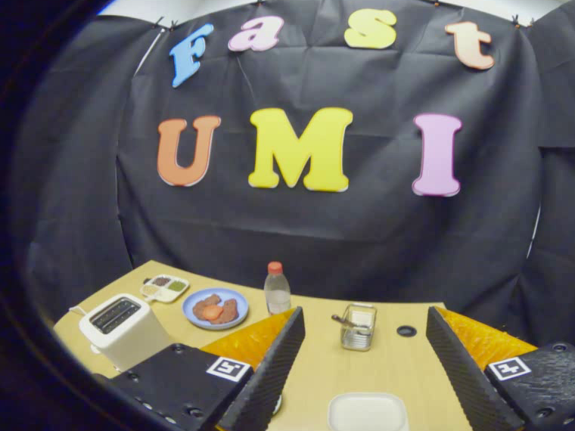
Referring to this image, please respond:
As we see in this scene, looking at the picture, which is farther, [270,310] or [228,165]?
[228,165]

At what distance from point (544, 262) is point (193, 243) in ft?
4.37

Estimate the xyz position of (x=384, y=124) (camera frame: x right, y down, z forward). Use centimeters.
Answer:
(29.4, -33.9, 68.5)

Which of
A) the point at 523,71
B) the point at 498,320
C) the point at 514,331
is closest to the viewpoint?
the point at 523,71

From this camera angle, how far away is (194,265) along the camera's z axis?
100.8cm

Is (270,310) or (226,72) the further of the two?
(226,72)

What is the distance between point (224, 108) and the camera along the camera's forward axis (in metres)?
0.85

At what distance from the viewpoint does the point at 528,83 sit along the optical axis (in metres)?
0.40

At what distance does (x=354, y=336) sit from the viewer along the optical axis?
498 millimetres

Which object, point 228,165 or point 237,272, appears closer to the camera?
point 228,165

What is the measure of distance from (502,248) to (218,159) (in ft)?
3.65

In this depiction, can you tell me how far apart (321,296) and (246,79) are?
996 mm

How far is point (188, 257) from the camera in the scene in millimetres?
1005

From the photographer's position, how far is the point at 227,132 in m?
0.87

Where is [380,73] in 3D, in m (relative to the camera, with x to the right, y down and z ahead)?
(0.269, -0.555, 0.648)

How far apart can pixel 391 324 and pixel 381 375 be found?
210 millimetres

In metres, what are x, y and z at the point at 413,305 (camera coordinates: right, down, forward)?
(0.367, 0.332, 0.638)

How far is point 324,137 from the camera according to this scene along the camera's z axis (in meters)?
0.76

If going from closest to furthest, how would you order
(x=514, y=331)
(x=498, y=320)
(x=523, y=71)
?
(x=523, y=71), (x=514, y=331), (x=498, y=320)

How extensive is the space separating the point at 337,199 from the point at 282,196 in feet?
0.63

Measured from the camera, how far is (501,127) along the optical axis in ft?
1.70

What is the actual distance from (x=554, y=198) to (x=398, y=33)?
888 millimetres

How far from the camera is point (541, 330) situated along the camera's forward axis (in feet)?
1.21
